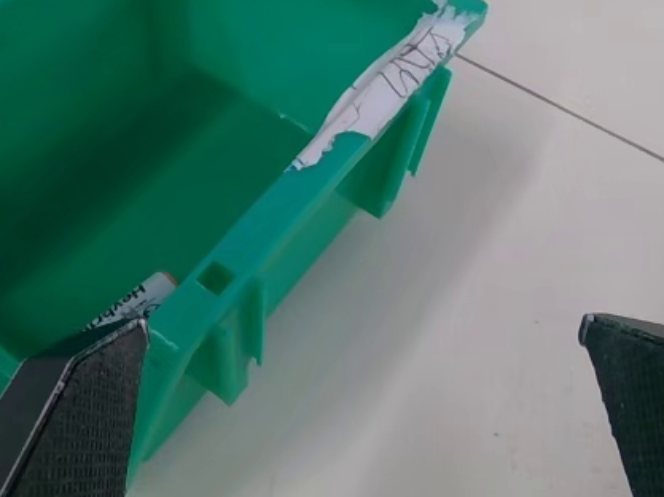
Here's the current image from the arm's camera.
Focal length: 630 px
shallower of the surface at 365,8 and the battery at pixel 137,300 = the battery at pixel 137,300
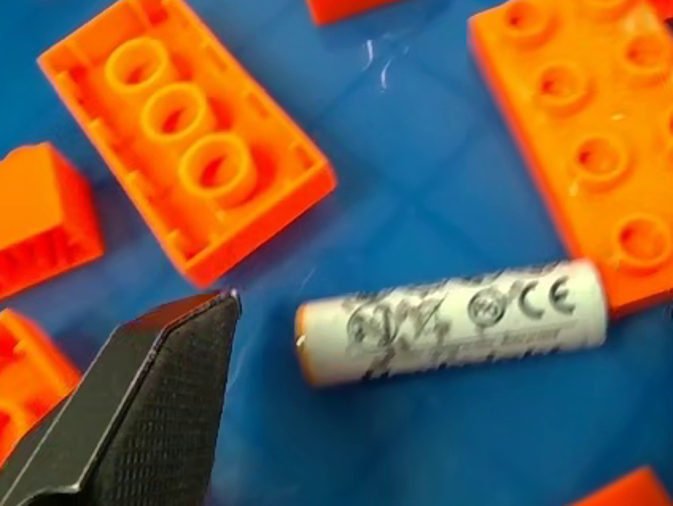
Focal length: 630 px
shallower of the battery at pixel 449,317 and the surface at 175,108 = the battery at pixel 449,317
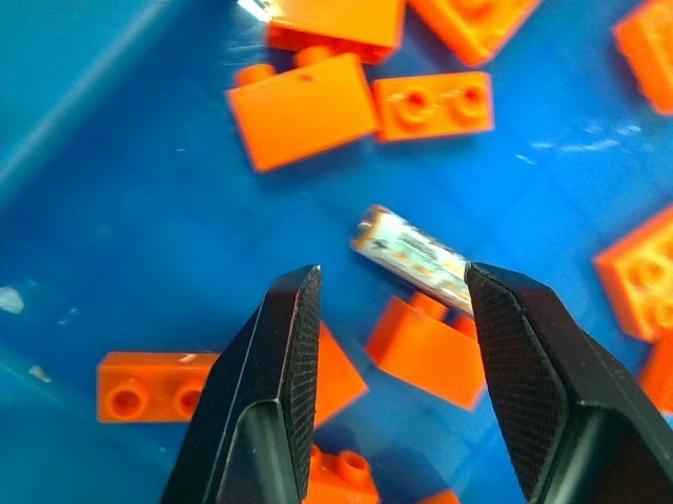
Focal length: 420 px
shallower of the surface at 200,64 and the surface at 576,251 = the surface at 200,64
